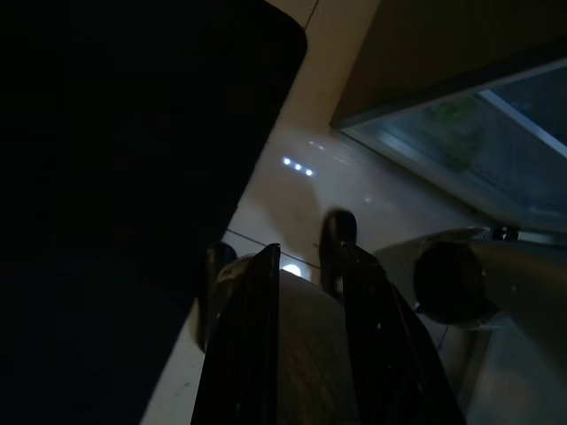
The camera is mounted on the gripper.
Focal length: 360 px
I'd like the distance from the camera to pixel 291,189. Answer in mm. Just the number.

668

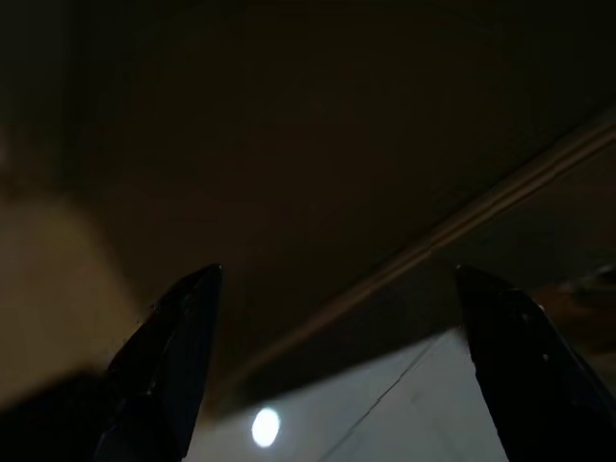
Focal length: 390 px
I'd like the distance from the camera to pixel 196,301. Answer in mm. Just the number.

87

